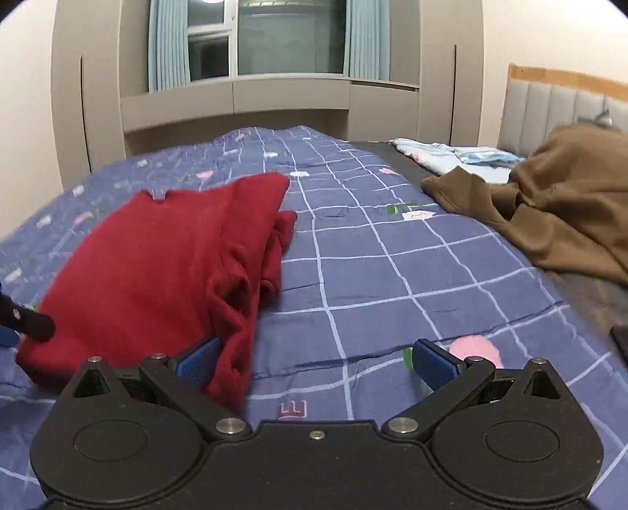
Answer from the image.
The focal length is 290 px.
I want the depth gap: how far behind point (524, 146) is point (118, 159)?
about 0.252 meters
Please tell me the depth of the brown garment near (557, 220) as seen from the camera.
about 0.331 meters
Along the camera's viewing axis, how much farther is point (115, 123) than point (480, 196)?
about 0.903 meters
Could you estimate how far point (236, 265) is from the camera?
about 0.162 meters
